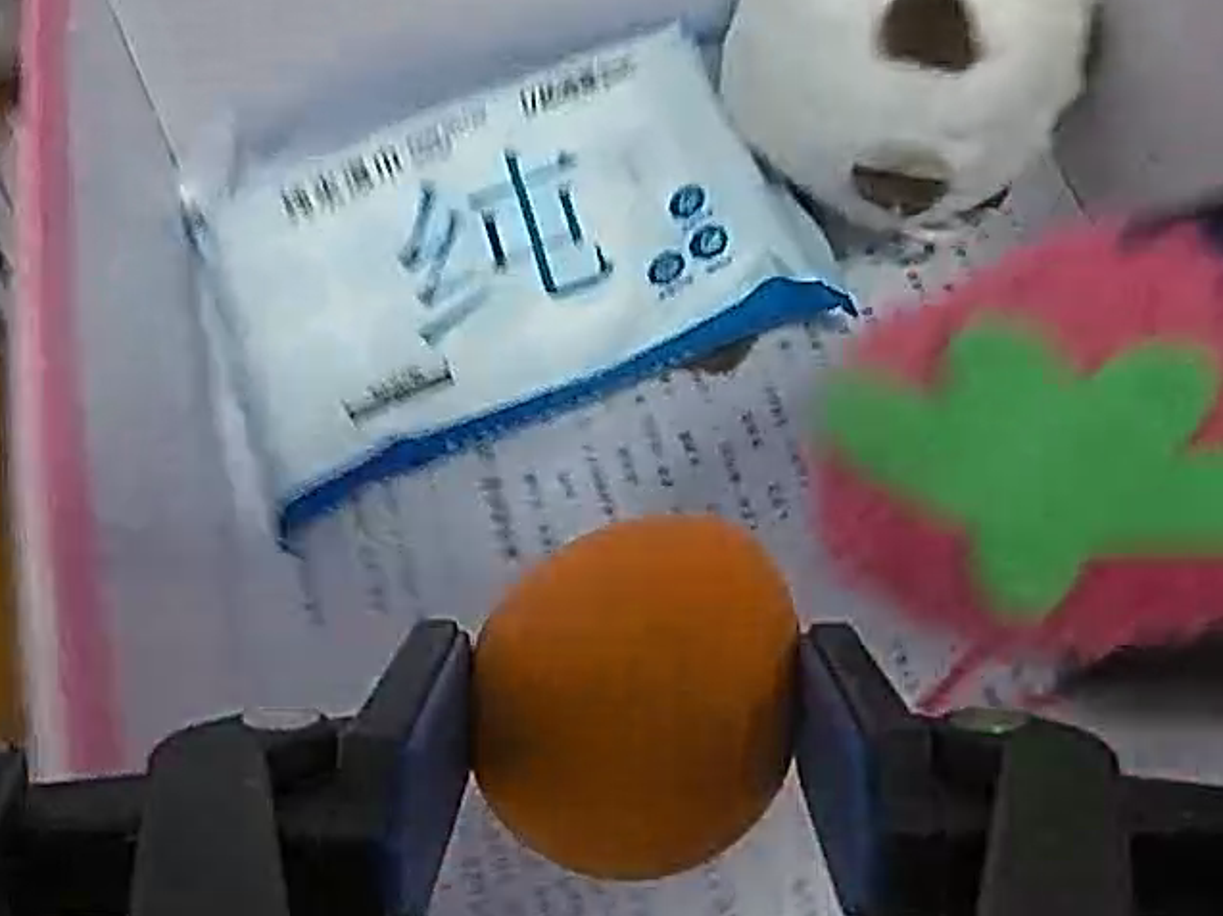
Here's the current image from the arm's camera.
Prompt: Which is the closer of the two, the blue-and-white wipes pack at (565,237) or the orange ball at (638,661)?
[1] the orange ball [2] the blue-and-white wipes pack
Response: [1]

